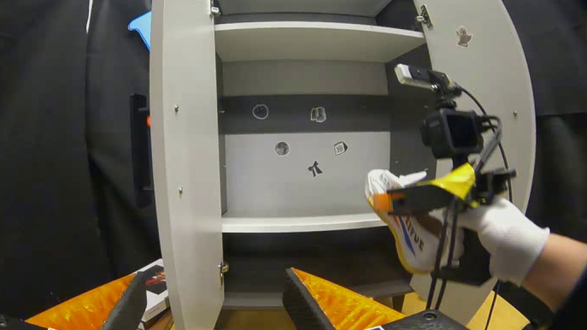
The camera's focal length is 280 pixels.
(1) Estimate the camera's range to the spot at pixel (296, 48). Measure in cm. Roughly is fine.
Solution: 60 centimeters
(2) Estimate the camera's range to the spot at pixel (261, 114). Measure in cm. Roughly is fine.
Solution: 74 centimeters
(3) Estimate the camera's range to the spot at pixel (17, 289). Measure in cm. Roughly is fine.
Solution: 42 centimeters
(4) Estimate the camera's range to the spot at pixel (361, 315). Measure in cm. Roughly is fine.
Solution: 10 centimeters
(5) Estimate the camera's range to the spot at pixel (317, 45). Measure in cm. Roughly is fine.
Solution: 58 centimeters
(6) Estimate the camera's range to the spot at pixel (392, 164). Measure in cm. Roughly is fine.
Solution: 78 centimeters
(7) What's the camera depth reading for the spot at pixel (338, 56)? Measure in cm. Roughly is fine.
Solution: 69 centimeters
